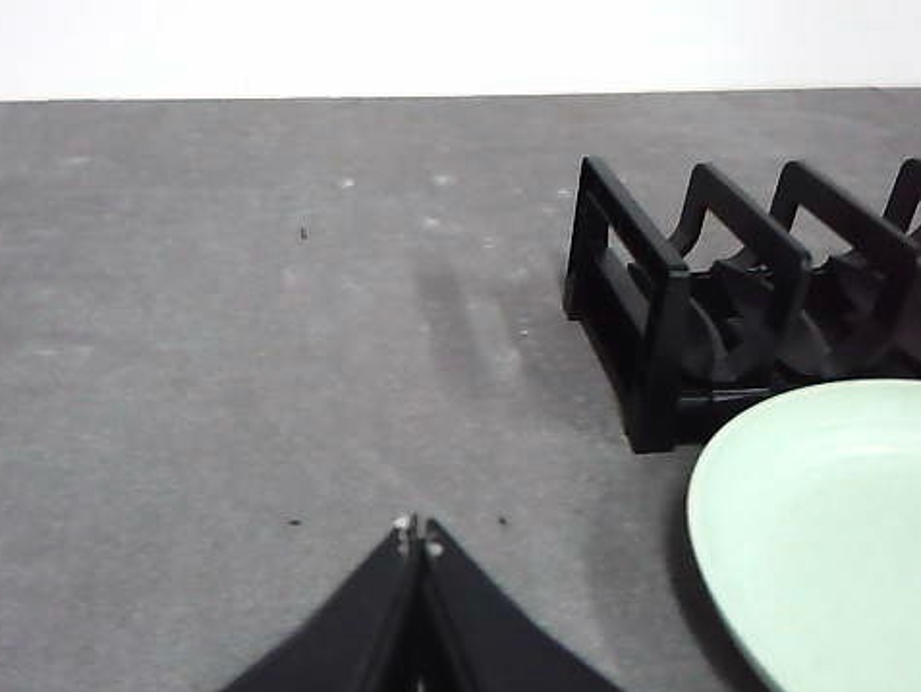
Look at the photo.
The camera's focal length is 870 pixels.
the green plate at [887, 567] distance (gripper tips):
23.8 cm
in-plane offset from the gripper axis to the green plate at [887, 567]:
right 15.7 cm and down 9.5 cm
